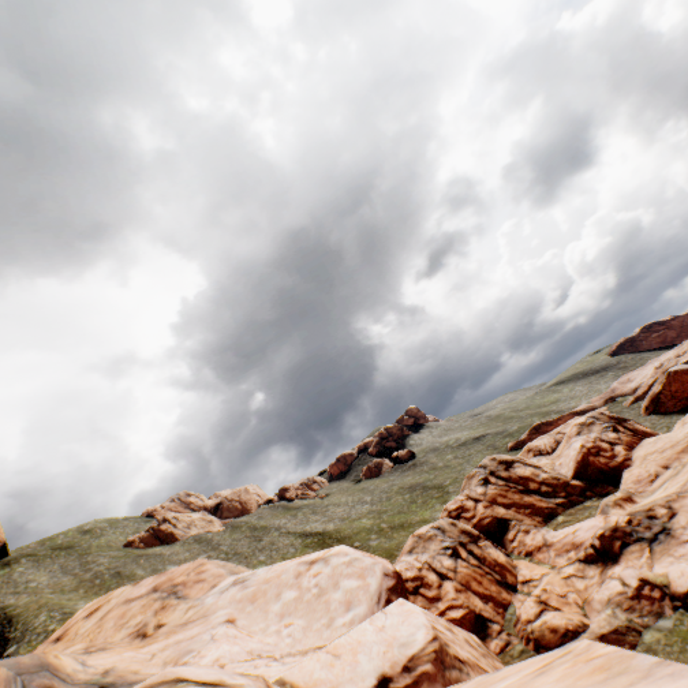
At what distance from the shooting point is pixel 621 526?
36.2m

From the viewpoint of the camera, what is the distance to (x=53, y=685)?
1262 centimetres

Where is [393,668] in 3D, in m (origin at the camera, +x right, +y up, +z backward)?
(1.22, -7.90, -10.80)

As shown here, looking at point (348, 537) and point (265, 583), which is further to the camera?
point (348, 537)

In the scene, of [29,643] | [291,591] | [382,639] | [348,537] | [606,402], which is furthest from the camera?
[606,402]

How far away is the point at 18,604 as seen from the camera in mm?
63549

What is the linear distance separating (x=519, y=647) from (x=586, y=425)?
3500cm

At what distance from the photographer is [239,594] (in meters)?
19.4

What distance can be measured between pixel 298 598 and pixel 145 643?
625 cm

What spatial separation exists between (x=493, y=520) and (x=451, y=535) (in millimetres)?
7637

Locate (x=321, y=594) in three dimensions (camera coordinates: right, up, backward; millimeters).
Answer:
(-896, -10112, -17819)

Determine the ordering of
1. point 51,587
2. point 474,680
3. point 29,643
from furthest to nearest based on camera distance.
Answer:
1. point 51,587
2. point 29,643
3. point 474,680

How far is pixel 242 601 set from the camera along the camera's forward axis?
18804 millimetres

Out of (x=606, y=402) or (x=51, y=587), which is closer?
(x=51, y=587)

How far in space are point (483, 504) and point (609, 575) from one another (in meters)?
17.2

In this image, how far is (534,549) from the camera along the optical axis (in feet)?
139

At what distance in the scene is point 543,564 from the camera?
40189 millimetres

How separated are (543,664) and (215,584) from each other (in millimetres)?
21273

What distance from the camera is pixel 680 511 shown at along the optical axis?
34.7 metres

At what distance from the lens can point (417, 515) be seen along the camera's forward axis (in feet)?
214

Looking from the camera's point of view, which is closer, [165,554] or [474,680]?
[474,680]

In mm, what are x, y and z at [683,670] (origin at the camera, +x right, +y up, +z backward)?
(1758, -1697, -2295)

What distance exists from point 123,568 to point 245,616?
6803 cm
